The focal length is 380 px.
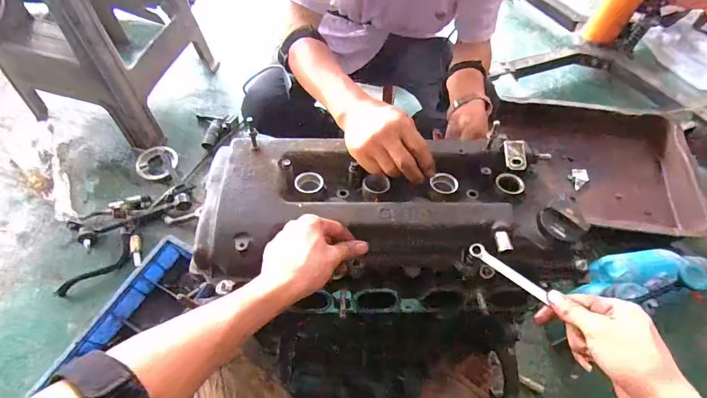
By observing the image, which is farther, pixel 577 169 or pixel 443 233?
pixel 577 169

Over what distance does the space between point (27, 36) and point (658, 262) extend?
5.832 feet

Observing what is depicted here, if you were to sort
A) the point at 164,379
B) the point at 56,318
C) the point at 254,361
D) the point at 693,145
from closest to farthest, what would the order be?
the point at 164,379, the point at 254,361, the point at 56,318, the point at 693,145

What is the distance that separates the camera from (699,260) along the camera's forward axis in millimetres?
984

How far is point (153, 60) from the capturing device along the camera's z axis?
1.17 metres

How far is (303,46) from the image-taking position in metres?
0.60

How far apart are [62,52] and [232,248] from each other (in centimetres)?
112.2

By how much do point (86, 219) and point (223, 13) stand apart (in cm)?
97.1

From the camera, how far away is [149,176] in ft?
3.82

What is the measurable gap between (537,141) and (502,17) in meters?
0.73

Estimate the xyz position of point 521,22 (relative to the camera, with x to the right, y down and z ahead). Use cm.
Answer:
(69.8, -73.2, 159.5)

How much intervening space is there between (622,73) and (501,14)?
54.8cm

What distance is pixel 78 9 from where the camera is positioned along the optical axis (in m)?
0.92

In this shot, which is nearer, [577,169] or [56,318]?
[56,318]

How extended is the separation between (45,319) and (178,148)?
619mm

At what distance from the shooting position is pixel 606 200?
1.18 m

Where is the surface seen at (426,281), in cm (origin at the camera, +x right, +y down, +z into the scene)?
(9.3, 10.6, 49.5)

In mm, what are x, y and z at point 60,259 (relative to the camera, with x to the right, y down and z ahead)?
(-769, 158, 1010)

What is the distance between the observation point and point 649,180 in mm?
1173

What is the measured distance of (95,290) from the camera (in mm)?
1003

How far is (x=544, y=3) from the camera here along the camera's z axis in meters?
1.51

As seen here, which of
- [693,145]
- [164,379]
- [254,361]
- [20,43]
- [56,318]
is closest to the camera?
[164,379]

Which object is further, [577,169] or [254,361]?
[577,169]
